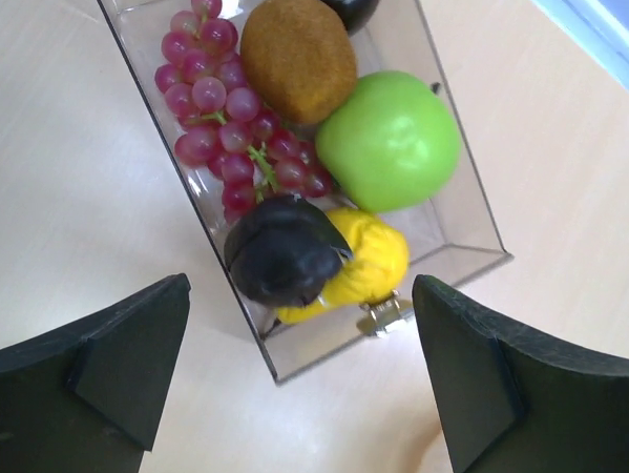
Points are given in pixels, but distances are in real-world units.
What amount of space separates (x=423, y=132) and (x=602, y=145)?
238 mm

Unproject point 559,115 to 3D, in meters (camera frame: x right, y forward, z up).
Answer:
(0.204, 0.339, 0.101)

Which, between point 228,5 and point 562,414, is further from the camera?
point 228,5

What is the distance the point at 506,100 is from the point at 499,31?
0.177ft

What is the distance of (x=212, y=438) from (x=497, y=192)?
27.9cm

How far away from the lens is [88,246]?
0.251m

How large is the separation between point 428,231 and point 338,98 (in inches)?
5.41

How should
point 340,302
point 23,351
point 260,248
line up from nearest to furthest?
1. point 23,351
2. point 260,248
3. point 340,302

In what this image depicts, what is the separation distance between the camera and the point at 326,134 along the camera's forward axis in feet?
0.754

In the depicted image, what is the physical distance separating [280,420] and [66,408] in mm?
232

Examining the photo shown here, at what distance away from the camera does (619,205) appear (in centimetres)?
36.0

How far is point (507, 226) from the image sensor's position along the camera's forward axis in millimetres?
330

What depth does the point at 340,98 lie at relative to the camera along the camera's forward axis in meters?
0.214

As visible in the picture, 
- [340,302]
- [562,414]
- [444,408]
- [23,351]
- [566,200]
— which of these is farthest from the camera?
[566,200]

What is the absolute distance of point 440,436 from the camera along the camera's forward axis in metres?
0.321

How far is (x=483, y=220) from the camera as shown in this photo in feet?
0.879

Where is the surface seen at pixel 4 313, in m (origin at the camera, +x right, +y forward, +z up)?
(-0.183, 0.240, -0.045)

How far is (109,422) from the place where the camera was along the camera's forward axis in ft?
0.309

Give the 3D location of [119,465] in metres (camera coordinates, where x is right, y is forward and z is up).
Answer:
(-0.047, 0.099, -0.055)

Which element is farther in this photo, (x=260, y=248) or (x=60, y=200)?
(x=60, y=200)

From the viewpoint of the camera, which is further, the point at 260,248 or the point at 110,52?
the point at 110,52

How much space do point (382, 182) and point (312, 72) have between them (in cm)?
6.7

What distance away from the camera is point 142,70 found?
0.247 metres
